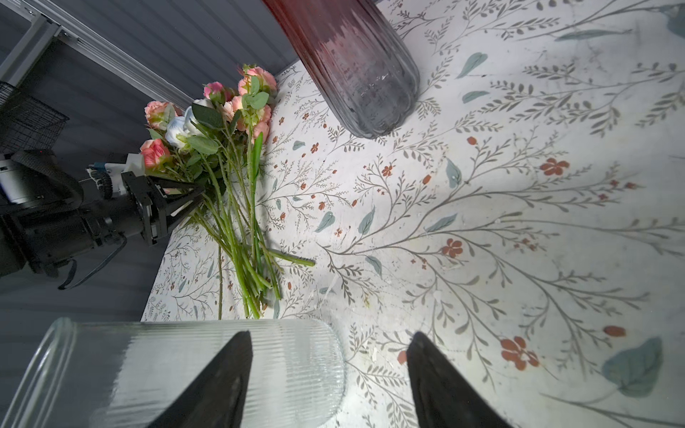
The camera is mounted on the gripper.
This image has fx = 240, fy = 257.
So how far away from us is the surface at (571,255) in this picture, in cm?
15.6
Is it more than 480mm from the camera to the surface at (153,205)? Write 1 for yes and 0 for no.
0
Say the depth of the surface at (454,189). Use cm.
21.7
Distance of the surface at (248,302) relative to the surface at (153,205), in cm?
19.5
